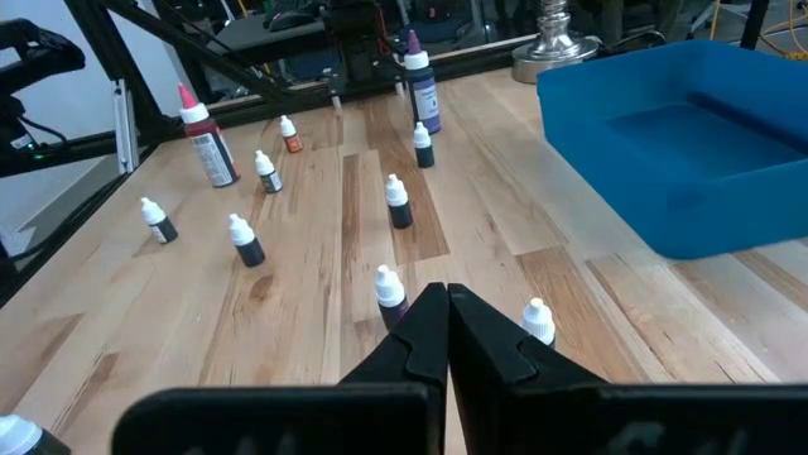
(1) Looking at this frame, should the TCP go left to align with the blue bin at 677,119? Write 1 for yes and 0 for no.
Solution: 0
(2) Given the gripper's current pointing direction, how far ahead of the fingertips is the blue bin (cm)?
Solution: 34.6
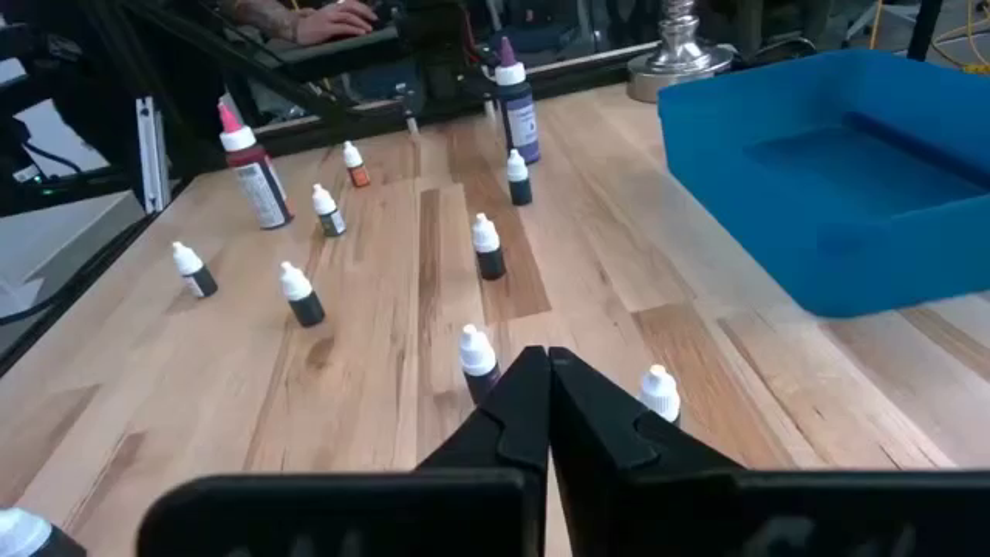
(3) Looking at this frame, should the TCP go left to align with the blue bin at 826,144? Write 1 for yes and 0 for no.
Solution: 0
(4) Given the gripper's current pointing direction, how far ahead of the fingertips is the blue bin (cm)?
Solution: 35.0
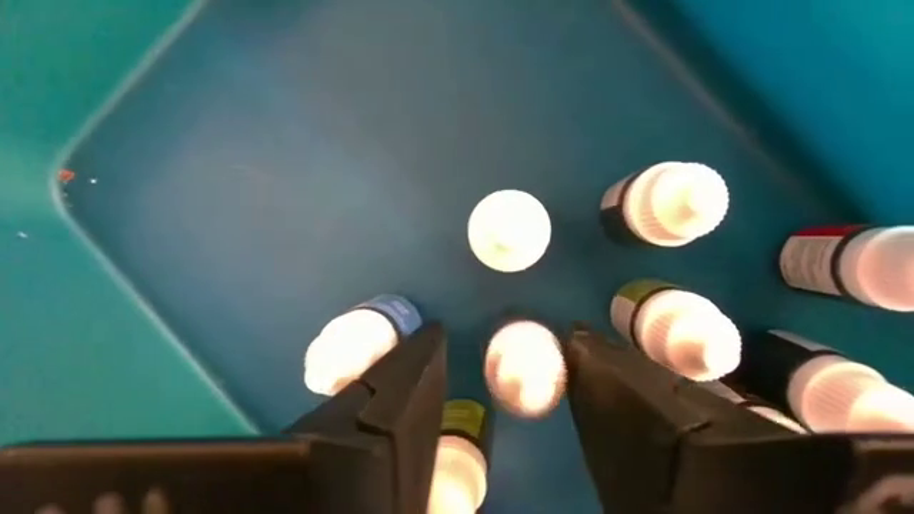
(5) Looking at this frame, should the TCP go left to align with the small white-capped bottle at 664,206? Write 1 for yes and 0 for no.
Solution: 0
